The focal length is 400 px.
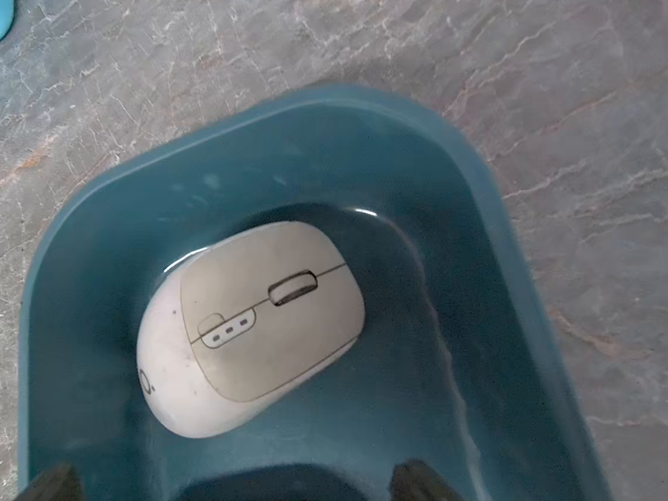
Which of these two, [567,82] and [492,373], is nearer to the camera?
[492,373]

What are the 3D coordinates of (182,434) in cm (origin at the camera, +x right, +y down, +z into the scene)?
(-6.4, 7.3, 15.6)

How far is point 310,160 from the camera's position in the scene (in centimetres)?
15.4

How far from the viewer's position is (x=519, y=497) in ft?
0.450

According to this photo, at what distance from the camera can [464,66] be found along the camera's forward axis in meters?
0.197

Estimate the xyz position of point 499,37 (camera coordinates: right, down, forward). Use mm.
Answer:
(67, -84, 198)

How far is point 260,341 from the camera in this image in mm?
142

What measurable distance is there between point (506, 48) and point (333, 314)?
0.131m

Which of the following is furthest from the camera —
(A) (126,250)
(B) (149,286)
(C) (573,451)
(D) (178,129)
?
(D) (178,129)

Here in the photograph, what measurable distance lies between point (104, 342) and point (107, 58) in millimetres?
181

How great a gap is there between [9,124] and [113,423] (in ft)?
0.742

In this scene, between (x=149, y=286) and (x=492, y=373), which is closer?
(x=492, y=373)

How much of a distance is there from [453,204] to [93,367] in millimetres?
149

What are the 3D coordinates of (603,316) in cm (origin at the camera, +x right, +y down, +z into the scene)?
(9.0, 2.2, 16.5)

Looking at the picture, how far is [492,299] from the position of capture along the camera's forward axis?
118mm

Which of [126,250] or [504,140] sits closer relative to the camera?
[126,250]

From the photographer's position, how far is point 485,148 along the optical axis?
0.186 m

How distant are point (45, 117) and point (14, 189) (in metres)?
0.051

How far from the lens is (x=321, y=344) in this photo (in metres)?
0.147

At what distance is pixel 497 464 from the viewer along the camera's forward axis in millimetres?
146

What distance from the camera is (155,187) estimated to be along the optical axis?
0.474 ft

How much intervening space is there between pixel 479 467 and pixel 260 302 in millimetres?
93

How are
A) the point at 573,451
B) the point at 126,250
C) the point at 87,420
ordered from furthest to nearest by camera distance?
the point at 126,250
the point at 87,420
the point at 573,451
